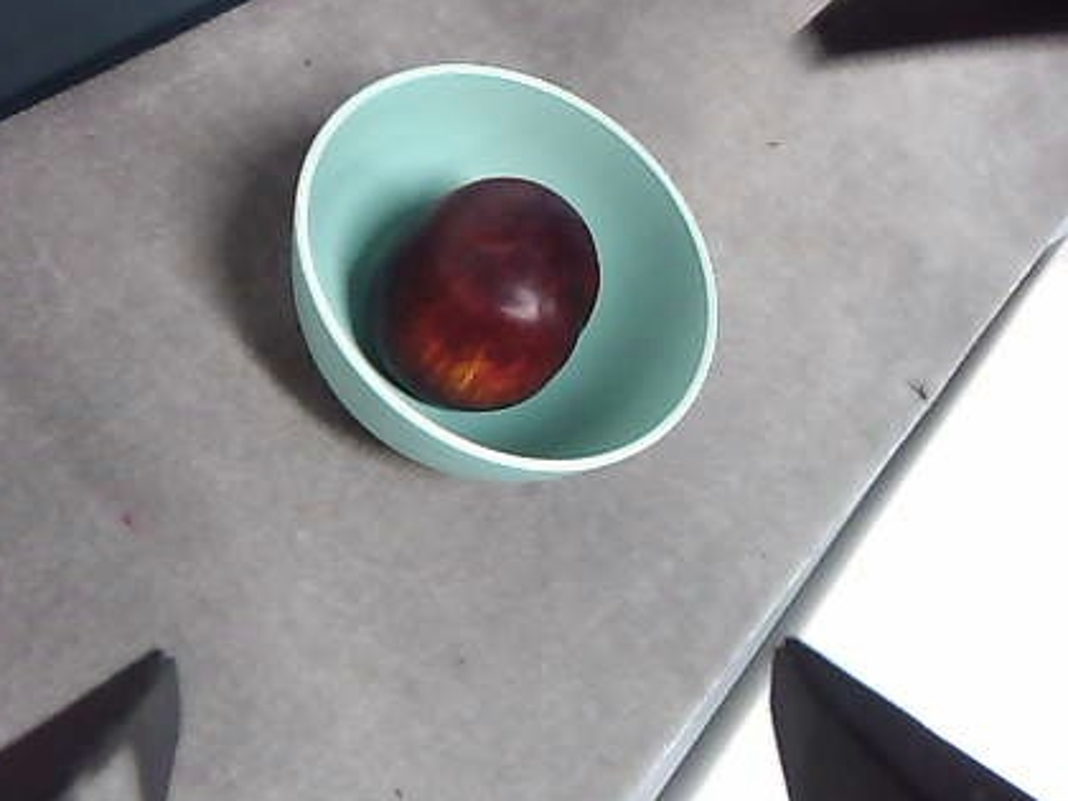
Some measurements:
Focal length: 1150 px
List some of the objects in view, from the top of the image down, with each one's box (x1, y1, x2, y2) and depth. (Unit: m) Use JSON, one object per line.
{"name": "mint green bowl", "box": [292, 64, 717, 481], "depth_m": 0.333}
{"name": "dark red apple", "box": [376, 178, 600, 409], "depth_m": 0.296}

